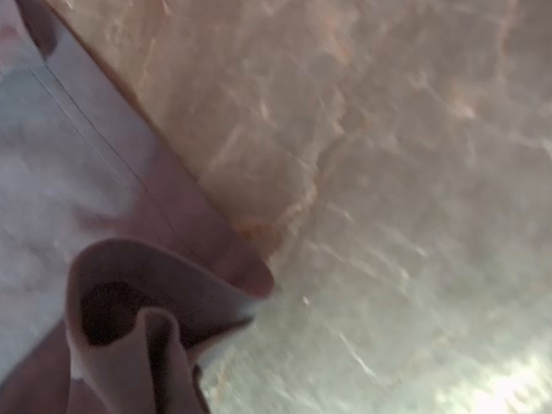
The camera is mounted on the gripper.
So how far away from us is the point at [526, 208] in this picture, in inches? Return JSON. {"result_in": 5.7}
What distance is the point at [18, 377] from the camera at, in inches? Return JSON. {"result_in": 6.2}
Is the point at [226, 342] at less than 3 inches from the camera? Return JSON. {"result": false}
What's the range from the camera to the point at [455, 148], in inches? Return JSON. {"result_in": 5.7}
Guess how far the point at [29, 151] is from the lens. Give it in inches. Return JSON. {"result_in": 6.1}
